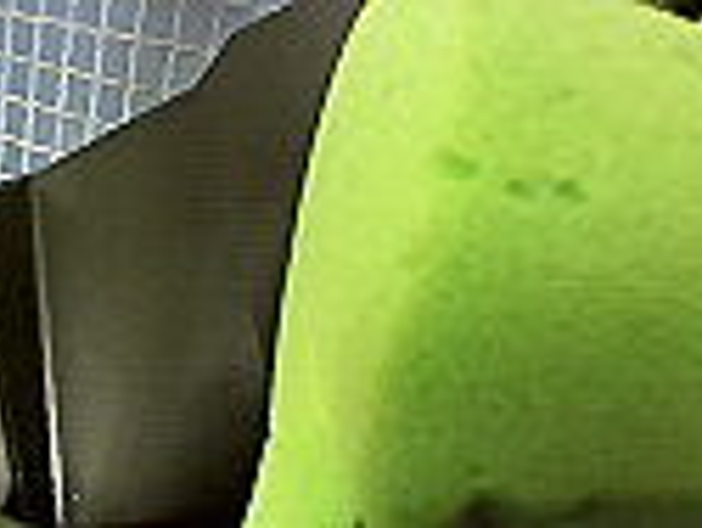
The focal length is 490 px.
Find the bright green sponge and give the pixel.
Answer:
(547, 283)

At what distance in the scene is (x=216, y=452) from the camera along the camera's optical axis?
263 mm

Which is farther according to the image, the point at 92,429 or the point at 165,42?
the point at 165,42

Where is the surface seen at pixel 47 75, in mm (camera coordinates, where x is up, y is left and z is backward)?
(237, 381, -599)

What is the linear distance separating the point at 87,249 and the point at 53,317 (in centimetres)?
5.3

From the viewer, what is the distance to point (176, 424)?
0.273 metres

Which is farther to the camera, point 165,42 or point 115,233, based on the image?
point 165,42

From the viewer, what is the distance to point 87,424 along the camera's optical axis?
0.975 ft

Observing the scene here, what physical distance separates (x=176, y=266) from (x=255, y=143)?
10.0cm

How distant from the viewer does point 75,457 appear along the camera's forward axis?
29.8 cm

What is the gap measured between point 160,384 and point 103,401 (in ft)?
0.153

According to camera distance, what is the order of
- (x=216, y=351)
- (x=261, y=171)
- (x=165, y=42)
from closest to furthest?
(x=261, y=171) < (x=216, y=351) < (x=165, y=42)

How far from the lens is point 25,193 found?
337 mm

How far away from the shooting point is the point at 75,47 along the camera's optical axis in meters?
0.578

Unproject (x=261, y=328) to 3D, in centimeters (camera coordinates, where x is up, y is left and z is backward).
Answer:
(-3.0, 4.2, -22.5)

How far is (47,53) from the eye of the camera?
0.594 m

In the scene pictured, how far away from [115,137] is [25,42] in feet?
1.444

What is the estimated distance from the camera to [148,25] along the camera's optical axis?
1.770ft
